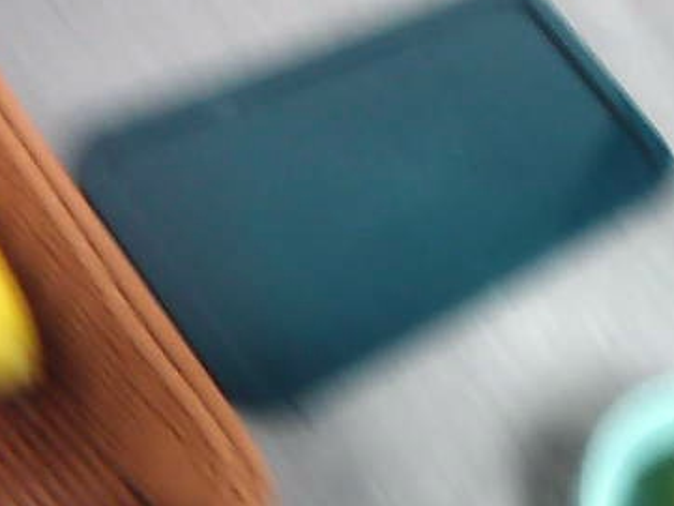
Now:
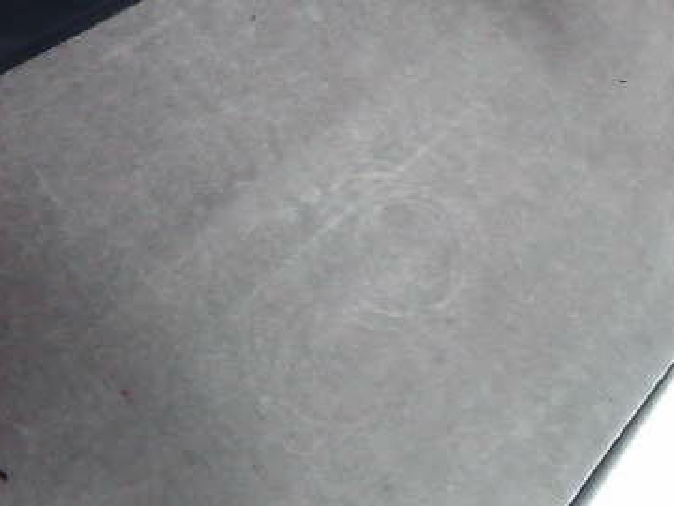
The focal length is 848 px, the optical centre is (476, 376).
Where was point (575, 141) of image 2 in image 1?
out of view
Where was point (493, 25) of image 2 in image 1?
out of view
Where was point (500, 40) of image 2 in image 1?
out of view
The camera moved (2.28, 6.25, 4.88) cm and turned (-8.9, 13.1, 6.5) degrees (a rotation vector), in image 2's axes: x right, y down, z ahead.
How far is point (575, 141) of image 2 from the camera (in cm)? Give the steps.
In image 1: out of view, so can't triangulate
Depth by eye ≈ 39.7 cm
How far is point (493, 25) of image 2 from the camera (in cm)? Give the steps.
In image 1: out of view, so can't triangulate
Depth by eye ≈ 39.4 cm
